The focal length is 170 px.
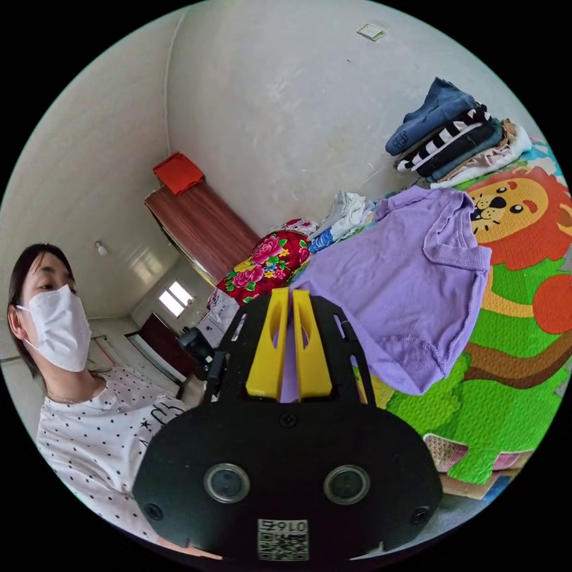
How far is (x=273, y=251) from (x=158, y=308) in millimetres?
4894

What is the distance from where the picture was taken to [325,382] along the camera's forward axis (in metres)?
0.061

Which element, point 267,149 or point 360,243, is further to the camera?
point 267,149

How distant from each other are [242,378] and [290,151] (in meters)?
1.389

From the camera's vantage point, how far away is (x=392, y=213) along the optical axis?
466mm

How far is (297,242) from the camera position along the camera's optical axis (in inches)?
48.71

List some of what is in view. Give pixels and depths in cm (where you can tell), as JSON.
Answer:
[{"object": "purple long sleeve", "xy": [394, 280], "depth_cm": 29.8}, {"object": "lion-patterned play mat", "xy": [512, 369]}]

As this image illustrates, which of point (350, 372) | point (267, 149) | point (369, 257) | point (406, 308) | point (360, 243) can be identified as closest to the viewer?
point (350, 372)

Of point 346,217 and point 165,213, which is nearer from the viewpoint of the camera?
point 346,217

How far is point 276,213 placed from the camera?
1.580 m

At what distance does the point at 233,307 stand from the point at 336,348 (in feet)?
3.377

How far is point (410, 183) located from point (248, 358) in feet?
3.756

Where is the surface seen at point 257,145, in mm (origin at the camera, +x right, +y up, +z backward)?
(-248, 1188, -1056)

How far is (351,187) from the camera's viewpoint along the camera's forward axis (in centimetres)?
95.2

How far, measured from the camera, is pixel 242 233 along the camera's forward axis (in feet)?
6.378

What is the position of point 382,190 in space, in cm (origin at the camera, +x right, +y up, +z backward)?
(58.7, 61.9, -84.0)

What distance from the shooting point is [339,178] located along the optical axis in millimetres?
953

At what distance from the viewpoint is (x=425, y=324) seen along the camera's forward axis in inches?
7.23
